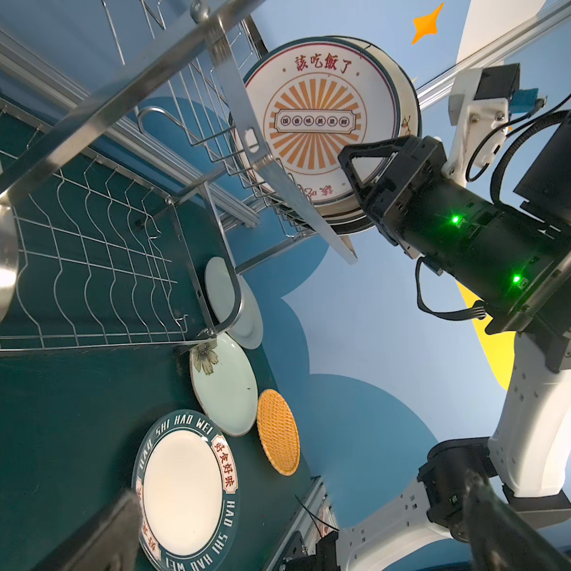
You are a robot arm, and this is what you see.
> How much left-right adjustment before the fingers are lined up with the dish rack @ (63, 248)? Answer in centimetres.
Left by 30.1 centimetres
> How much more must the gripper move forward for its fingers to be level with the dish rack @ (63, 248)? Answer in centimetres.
32.8 centimetres
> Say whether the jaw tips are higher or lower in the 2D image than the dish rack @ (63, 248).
Lower
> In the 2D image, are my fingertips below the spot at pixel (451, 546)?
No
